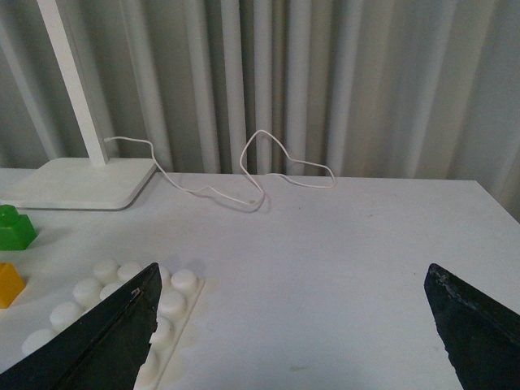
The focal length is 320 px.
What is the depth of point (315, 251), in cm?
41.4
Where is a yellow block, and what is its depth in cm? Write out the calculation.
Location: (11, 283)
Edge pixels: (12, 265), (12, 301)
Size in pixels = 301 - 265 = 36 px
Actual size ≈ 3.9 cm
Depth = focal length * actual size / size in pixels = 320 * 3.9 / 36 = 34.7 cm
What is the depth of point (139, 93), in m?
0.579
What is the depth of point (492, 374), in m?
0.075
